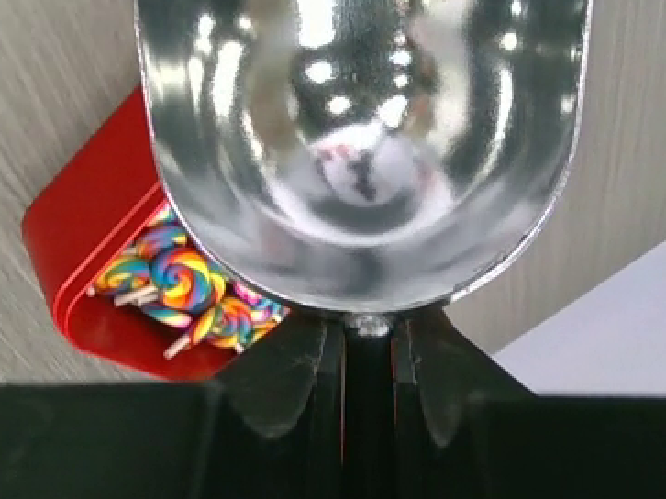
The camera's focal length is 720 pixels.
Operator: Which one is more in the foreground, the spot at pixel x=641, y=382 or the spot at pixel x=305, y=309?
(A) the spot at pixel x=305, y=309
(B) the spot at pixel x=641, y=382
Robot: (A) the spot at pixel x=305, y=309
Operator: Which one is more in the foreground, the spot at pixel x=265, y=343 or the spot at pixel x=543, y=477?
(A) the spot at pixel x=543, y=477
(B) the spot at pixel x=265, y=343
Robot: (A) the spot at pixel x=543, y=477
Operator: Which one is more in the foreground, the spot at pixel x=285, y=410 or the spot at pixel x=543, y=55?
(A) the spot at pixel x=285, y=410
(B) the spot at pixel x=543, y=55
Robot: (A) the spot at pixel x=285, y=410
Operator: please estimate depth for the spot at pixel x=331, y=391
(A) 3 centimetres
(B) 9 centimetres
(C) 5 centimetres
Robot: (B) 9 centimetres
